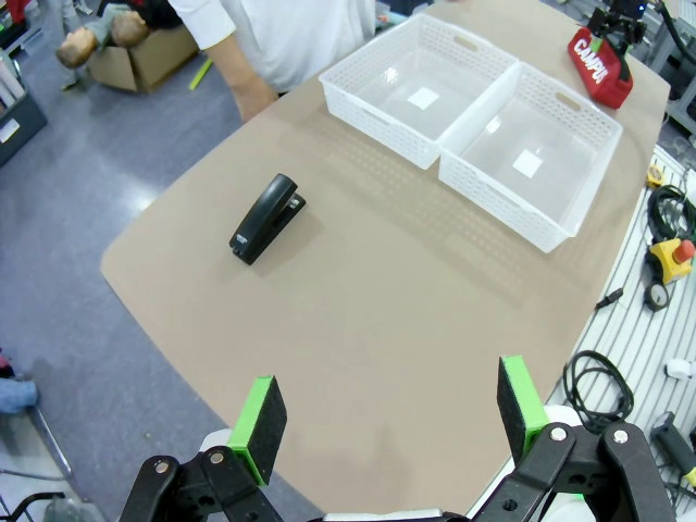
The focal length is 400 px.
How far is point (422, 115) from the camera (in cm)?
61.2
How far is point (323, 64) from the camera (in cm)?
75.4
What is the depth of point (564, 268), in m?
0.503
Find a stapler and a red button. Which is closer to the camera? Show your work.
Stapler: at (266, 218), depth ≈ 48.3 cm
Red button: at (686, 249), depth ≈ 55.5 cm
Depths: 48.3 < 55.5
Closer: stapler
